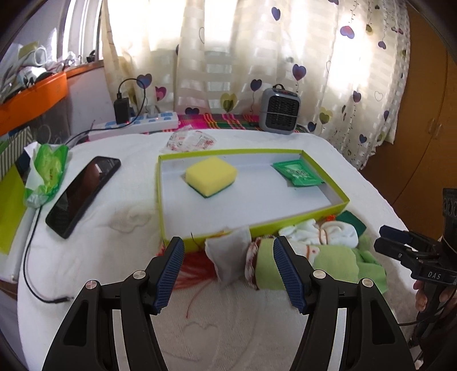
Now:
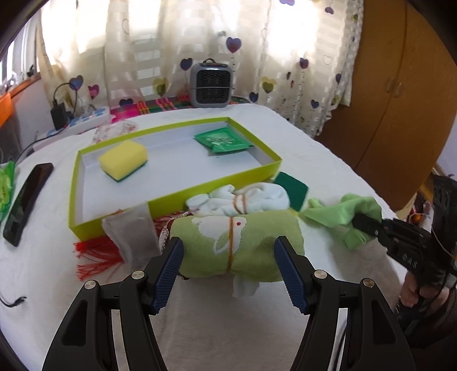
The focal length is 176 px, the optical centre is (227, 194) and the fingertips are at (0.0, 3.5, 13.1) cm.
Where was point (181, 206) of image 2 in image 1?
[272, 232]
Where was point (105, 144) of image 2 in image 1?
[187, 154]
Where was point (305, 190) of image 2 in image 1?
[363, 229]
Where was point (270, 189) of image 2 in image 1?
[347, 228]
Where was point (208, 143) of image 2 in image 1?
[288, 174]
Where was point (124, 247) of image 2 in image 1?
[221, 266]
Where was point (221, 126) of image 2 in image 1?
[295, 158]
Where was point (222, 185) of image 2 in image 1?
[307, 219]
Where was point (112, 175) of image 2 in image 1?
[201, 190]
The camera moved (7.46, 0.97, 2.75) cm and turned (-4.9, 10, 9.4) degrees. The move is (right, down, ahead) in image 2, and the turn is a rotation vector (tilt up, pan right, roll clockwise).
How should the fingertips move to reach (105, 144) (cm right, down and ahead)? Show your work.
Match in image 1: (187, 154)
Lens distortion: too large to triangulate
Depth ~ 21.6 cm
Right of the camera ~ -18.9 cm
Down from the camera ~ -7.7 cm
From the fingertips = (right, down, depth) - fingertips = (-18.9, -7.7, 21.6) - (0.0, 3.5, 13.1) = (-18.9, -11.2, 8.5) cm
Between the fingers? no
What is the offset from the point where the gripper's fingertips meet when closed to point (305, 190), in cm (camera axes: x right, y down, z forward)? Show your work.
Match in image 1: (363, 229)
Lens distortion: too large to triangulate
Depth ~ 21.6 cm
Right of the camera ~ 10.1 cm
Down from the camera ~ -0.4 cm
From the fingertips = (right, down, depth) - fingertips = (10.1, -0.4, 21.6) - (0.0, 3.5, 13.1) = (10.1, -3.9, 8.5) cm
Between the fingers? no
